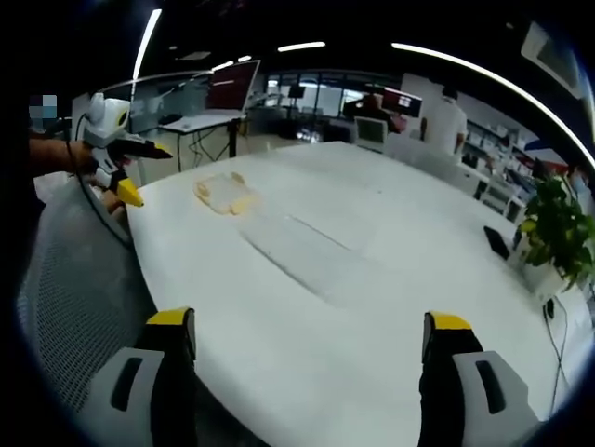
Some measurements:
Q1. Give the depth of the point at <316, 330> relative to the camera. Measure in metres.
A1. 0.204 meters or so.

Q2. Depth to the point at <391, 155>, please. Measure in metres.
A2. Looks like 1.042 meters.

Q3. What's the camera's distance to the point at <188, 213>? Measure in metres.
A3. Roughly 0.355 meters.

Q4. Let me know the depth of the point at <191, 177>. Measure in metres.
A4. Somewhere near 0.500 meters.

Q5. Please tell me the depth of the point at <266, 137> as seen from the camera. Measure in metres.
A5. It's 4.343 meters away.

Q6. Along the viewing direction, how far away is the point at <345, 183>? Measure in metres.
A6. That's 0.562 meters.

